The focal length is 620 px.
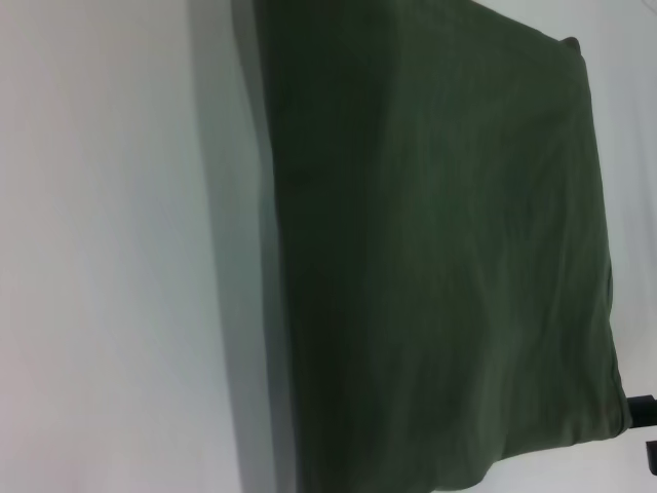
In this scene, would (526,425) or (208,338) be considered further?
(526,425)

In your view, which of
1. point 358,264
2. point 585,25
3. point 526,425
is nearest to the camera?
point 358,264

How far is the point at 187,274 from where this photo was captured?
0.21 meters

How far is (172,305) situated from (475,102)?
0.529 ft

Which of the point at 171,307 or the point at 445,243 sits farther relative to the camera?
the point at 445,243

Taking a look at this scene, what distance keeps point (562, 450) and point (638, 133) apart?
343 millimetres

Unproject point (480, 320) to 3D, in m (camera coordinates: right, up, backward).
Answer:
(0.067, -0.030, -0.264)

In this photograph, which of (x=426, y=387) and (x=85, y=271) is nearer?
(x=85, y=271)

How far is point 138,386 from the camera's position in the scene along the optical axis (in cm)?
19.7

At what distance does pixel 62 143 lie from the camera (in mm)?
187

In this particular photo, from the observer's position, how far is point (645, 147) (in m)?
0.61

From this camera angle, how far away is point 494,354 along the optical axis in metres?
0.27

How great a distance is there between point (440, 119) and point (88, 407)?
0.555ft

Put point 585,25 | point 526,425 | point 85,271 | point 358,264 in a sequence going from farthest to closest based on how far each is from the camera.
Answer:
point 585,25 → point 526,425 → point 358,264 → point 85,271

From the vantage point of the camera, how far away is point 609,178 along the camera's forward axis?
0.53 m

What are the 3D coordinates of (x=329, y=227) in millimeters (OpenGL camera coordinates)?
(3, 9, -231)

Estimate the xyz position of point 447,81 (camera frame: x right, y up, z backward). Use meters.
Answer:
(0.052, 0.070, -0.260)

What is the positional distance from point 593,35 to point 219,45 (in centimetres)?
42.5

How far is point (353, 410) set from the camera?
231mm

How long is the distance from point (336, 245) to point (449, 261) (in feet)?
0.17

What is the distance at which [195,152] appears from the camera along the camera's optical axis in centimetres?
22.3

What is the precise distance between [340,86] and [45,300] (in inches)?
4.86

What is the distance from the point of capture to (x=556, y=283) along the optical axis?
32.7cm
